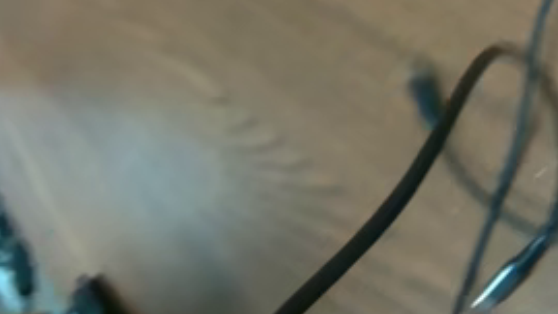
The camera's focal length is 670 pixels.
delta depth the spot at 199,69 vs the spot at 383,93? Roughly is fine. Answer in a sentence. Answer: The depth of the spot at 199,69 minus the depth of the spot at 383,93 comes out to 13 centimeters.
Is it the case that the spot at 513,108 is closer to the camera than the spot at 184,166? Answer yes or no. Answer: Yes
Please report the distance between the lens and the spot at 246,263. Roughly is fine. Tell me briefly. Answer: The depth of the spot at 246,263 is 45 centimeters.
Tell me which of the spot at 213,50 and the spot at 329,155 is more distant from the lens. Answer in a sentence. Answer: For the spot at 213,50 versus the spot at 329,155, the deeper object is the spot at 213,50.
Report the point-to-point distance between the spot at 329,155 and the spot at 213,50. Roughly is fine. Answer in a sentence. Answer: The spot at 213,50 lies at a distance from the spot at 329,155 of about 15 centimeters.
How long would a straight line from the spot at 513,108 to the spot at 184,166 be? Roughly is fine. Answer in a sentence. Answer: The straight-line distance between the spot at 513,108 and the spot at 184,166 is 27 centimeters.
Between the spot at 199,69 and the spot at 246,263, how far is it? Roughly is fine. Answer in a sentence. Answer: A string stretched from the spot at 246,263 to the spot at 199,69 would measure 16 centimeters.
